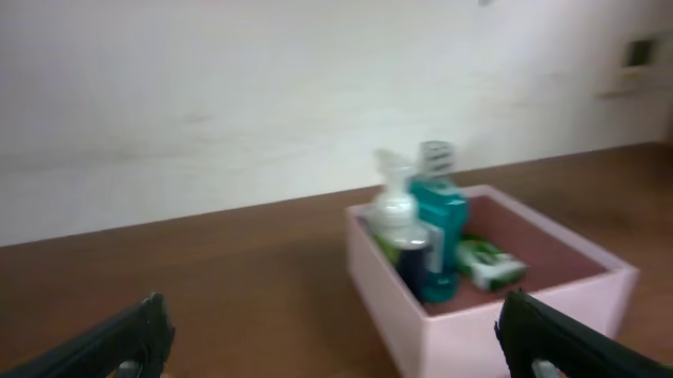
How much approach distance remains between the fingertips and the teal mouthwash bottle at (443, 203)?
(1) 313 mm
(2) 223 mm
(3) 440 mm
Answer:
2
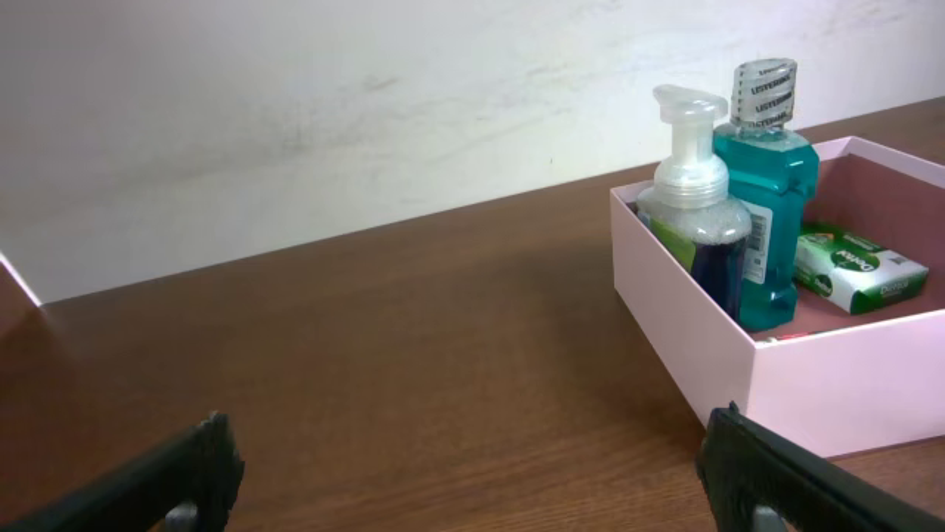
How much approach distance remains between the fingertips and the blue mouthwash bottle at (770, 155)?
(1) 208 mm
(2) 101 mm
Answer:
1
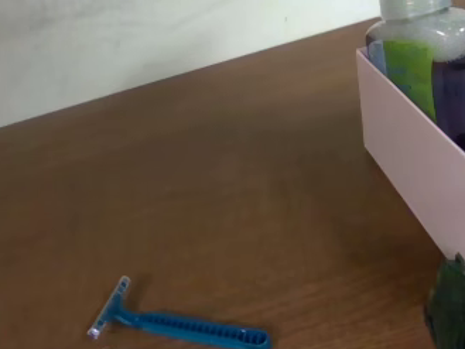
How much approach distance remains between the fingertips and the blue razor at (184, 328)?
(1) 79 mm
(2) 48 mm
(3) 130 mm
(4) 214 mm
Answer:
3
